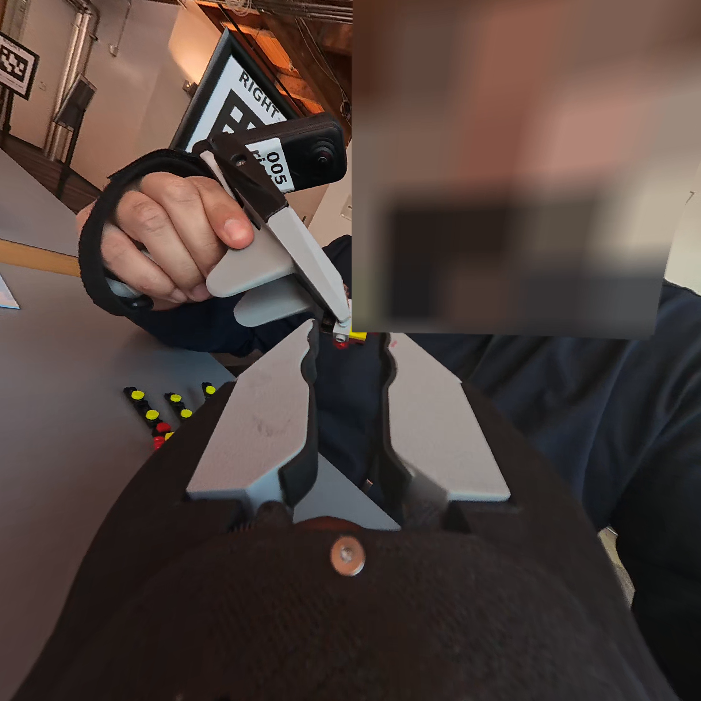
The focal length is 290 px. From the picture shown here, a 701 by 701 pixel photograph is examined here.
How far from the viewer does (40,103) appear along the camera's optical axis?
4.337 meters

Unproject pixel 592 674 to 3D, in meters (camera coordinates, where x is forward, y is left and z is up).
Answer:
(0.038, -0.032, -0.042)

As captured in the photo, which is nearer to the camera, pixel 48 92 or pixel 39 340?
pixel 39 340

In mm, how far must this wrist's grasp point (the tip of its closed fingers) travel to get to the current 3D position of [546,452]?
233

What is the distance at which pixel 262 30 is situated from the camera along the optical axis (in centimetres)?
399.0

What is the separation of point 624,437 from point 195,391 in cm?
39.4

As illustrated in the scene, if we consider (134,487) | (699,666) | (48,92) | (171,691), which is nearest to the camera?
(171,691)

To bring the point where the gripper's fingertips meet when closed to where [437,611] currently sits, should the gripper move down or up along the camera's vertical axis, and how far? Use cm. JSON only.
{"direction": "down", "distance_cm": 5.4}

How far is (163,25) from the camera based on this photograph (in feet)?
13.959

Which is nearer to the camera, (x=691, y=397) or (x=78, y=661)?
(x=78, y=661)

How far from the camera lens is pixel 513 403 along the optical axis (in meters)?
0.280

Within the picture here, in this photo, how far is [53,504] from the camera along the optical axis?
0.488ft

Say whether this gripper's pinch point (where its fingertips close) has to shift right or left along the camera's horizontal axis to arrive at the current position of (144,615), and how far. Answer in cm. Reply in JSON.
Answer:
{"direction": "left", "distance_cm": 3.0}

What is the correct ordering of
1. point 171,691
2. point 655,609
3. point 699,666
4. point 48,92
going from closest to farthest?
point 171,691 → point 699,666 → point 655,609 → point 48,92

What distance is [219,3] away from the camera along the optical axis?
11.010 ft

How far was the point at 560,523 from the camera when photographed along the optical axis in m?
0.058

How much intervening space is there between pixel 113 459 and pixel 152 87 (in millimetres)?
6355

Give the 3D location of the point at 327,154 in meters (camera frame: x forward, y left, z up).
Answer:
(0.222, 0.017, 0.148)

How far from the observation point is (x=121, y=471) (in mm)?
182

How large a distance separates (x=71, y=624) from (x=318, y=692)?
4.0cm

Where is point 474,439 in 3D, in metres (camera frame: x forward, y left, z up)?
(0.075, -0.031, -0.023)

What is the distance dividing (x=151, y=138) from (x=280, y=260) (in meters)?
6.232

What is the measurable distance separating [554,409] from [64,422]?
0.377 meters

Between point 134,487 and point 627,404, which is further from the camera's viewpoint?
point 627,404

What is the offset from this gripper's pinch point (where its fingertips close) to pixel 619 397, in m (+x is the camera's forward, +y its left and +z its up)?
(0.110, -0.240, -0.056)

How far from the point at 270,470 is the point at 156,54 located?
22.075 ft

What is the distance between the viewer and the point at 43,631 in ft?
0.365
